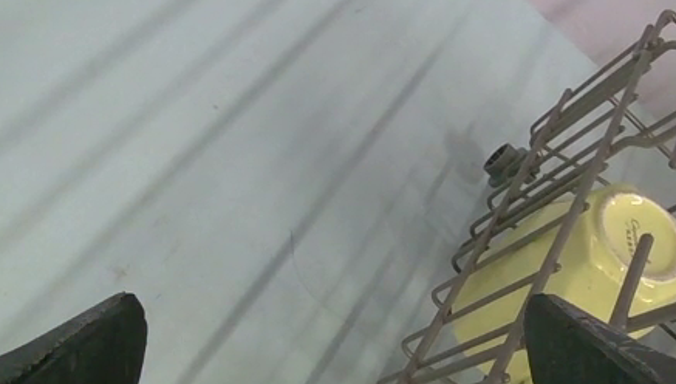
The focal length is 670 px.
the spot at pixel (17, 260) depth value:
12.3 in.
direct distance the spot at pixel (0, 98)–the spot at pixel (252, 217):
5.7 in.
farther item, the spot at pixel (537, 316) vs the spot at pixel (252, 217):
The spot at pixel (252, 217).
the spot at pixel (305, 325) distance from lens:
14.4 in.
the spot at pixel (0, 98) z distance from camera:
13.7 in.
the spot at pixel (537, 316) → the spot at pixel (614, 370) length:
1.6 in.
distance from camera to the spot at pixel (614, 370):
3.9 in.
viewer distance to the spot at pixel (345, 350):
14.6 in.
